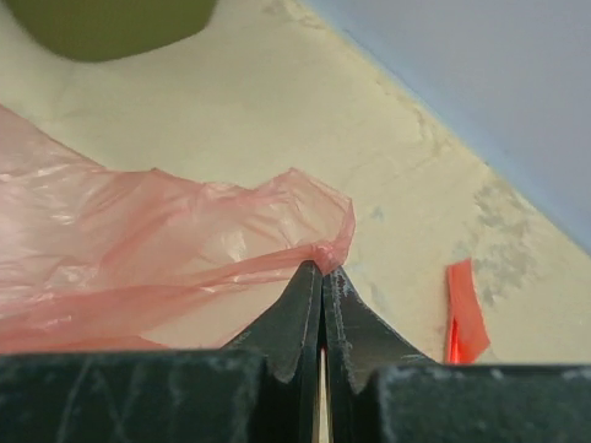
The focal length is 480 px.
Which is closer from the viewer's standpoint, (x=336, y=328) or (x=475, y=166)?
(x=336, y=328)

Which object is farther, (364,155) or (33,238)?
(364,155)

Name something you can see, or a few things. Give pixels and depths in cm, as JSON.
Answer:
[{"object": "small flat red strip bag", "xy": [461, 311], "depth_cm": 47.0}]

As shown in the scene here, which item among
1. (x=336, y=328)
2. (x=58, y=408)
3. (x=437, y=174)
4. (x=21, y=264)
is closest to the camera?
(x=58, y=408)

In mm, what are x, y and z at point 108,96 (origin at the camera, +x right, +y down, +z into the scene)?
(-175, -117, 461)

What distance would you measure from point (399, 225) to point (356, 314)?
1.428 ft

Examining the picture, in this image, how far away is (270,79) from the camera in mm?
539

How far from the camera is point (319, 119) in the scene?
0.541 metres

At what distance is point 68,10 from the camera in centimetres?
38.7

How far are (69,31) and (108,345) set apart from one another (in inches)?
10.31

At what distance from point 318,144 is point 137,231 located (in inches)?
8.44

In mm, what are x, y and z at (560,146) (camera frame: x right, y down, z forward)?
(332, -94, 578)

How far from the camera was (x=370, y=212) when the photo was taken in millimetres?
514

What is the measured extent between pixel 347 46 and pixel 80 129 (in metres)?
0.339

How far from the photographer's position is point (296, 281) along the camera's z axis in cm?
12.4

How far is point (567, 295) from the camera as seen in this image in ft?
1.877

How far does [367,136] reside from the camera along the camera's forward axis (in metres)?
0.556

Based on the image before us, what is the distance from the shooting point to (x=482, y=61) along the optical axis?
0.563m
